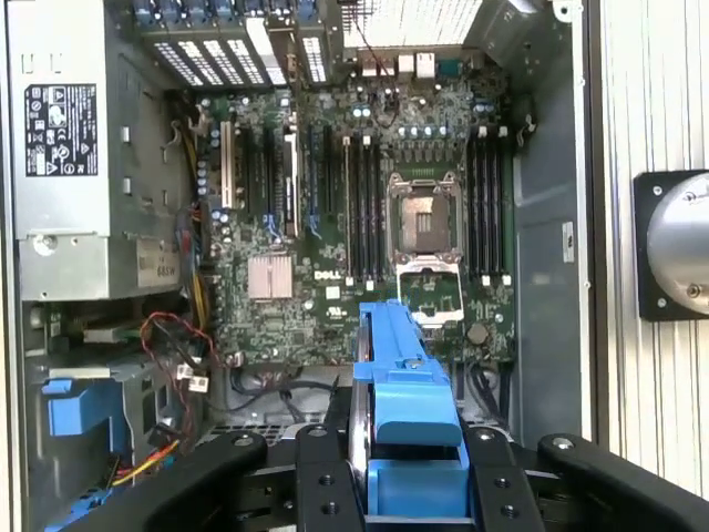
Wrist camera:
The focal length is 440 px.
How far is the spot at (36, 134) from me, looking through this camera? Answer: The spot at (36, 134) sits about 29.9 cm away.
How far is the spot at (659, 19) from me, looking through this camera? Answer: The spot at (659, 19) sits about 46.2 cm away.
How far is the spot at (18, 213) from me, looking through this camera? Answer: The spot at (18, 213) sits about 30.0 cm away.
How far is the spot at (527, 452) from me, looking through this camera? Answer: The spot at (527, 452) sits about 10.5 cm away.
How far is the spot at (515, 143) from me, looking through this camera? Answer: The spot at (515, 143) sits about 43.7 cm away.
